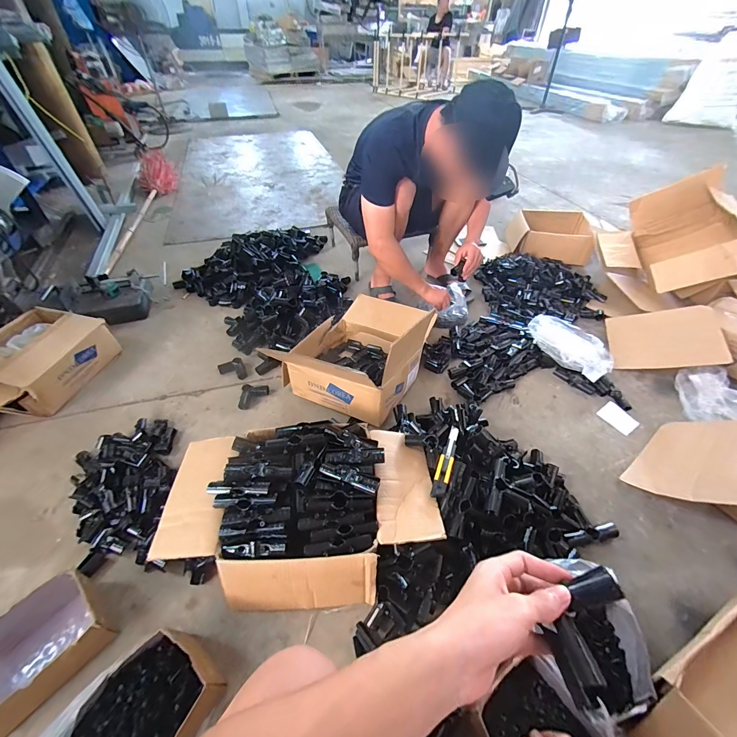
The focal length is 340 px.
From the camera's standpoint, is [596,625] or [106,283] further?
[106,283]

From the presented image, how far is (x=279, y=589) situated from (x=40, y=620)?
491 millimetres

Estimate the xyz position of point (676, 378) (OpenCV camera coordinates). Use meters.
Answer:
(1.020, 0.032, 1.125)

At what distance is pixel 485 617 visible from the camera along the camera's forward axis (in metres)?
0.274

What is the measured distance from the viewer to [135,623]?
692 mm

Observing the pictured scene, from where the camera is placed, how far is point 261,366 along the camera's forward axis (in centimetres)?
116.2

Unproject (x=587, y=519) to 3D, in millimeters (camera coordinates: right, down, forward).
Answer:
(534, 367, 827)

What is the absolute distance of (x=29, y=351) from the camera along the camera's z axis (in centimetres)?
104.7

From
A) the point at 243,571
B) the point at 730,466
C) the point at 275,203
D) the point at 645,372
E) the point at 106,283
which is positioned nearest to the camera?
the point at 243,571

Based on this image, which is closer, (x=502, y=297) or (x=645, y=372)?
(x=645, y=372)

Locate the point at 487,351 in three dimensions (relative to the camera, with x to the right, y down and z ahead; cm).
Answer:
(42.0, -5.9, 119.9)

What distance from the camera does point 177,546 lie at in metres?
0.666

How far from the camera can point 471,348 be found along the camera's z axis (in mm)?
1235

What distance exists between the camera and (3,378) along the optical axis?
0.989 m

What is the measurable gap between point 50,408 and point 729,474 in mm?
1864

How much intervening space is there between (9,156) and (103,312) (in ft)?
4.518

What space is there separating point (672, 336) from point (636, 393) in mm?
269

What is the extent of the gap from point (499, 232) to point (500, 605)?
2.288 m

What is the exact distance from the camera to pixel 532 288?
1.497 metres

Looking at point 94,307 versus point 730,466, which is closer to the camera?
point 730,466

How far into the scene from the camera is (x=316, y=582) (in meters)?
0.666

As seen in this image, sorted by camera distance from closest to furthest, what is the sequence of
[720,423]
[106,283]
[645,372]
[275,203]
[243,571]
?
1. [243,571]
2. [720,423]
3. [645,372]
4. [106,283]
5. [275,203]

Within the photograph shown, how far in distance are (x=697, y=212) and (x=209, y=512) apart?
222.9cm
